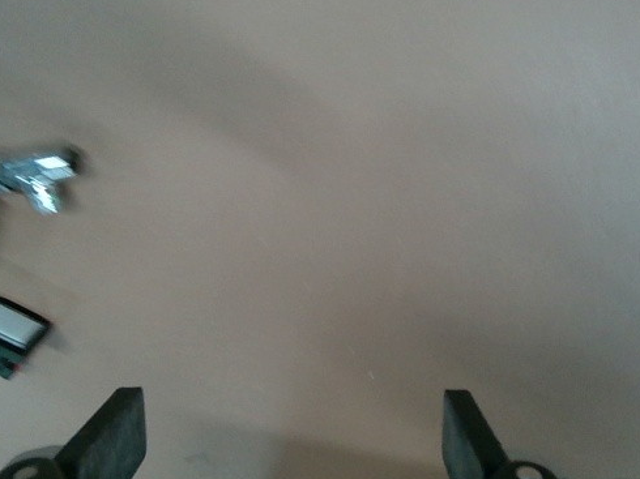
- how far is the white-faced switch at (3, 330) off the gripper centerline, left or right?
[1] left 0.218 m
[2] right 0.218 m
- [1]
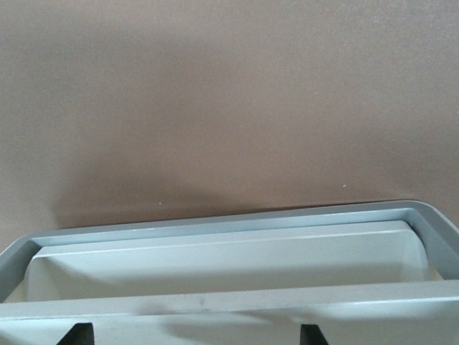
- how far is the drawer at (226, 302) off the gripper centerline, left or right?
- Right 0.014 m.
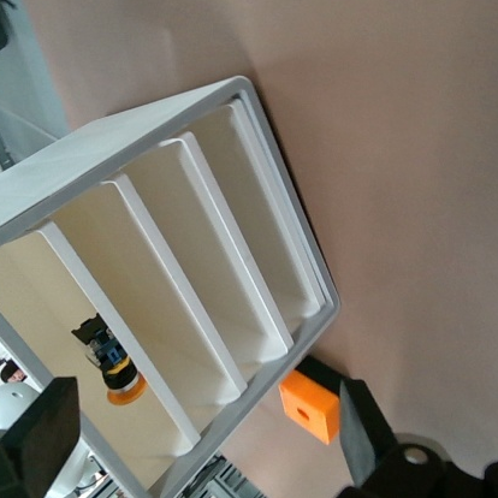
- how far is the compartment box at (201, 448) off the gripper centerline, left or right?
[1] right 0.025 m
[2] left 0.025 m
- [2]
